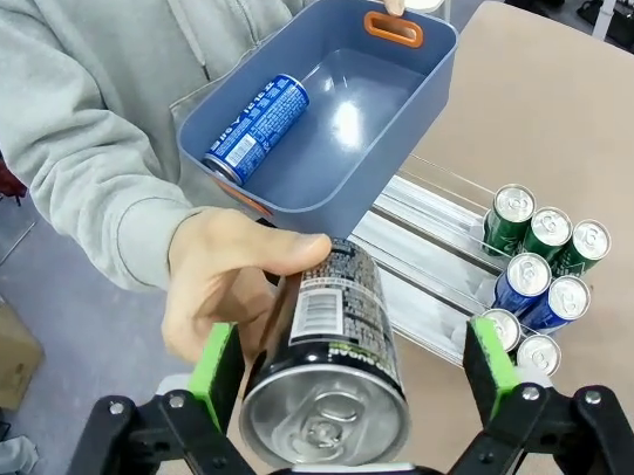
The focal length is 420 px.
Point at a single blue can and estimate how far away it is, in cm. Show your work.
Location: (257, 126)
Endpoints: (240, 113), (276, 143)
Size in the image = √((276 − 240)² + (143 − 113)²) = 47 px
True size ≈ 5.2 cm
Depth = focal length × true size / size in the image = 420 × 5.2 / 47 = 46.5 cm
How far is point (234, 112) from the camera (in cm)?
45.8
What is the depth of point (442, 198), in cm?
65.1
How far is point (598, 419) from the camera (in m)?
0.081
